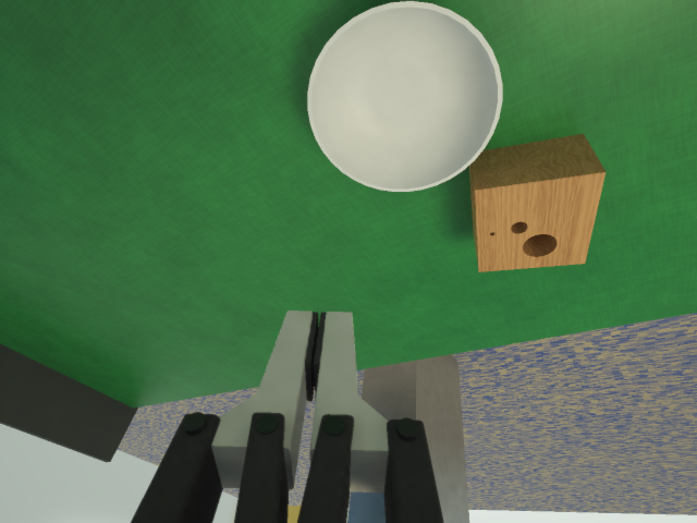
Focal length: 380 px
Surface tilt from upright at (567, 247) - 90 degrees
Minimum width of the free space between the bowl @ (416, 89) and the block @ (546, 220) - 1.3 centimeters
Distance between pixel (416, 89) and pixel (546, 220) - 14.9 centimeters
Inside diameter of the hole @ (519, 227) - 1.3 centimeters
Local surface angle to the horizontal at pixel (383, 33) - 38 degrees
